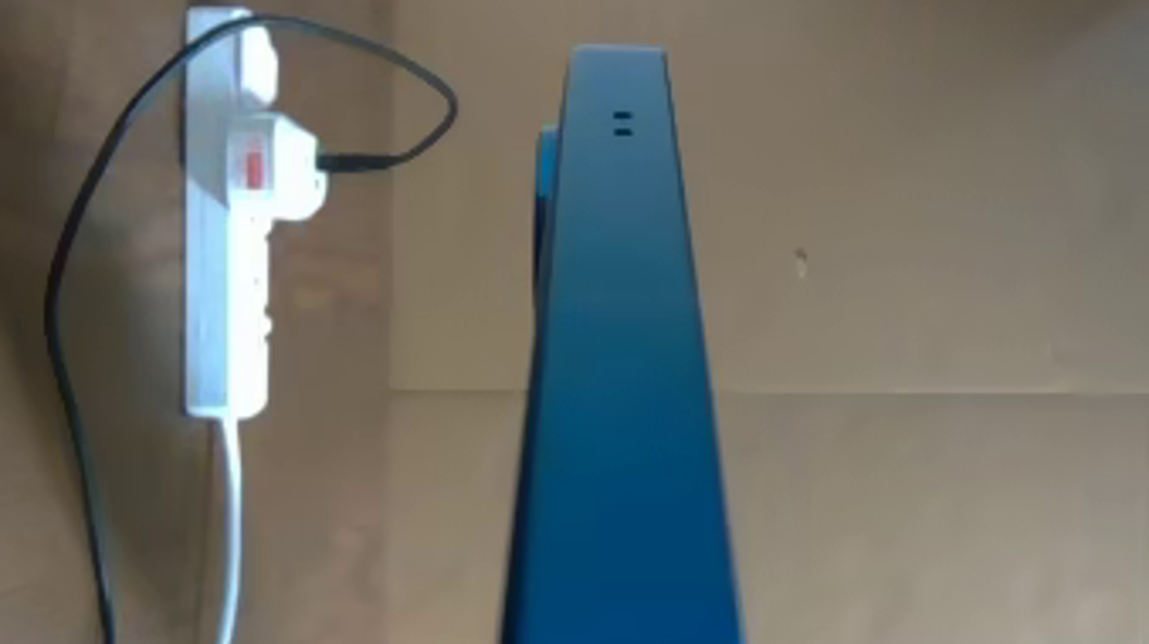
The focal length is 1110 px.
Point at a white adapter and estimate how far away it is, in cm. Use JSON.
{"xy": [252, 177], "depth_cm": 53.6}
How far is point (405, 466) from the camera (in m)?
1.00
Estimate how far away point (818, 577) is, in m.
0.93
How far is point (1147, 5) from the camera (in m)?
0.89
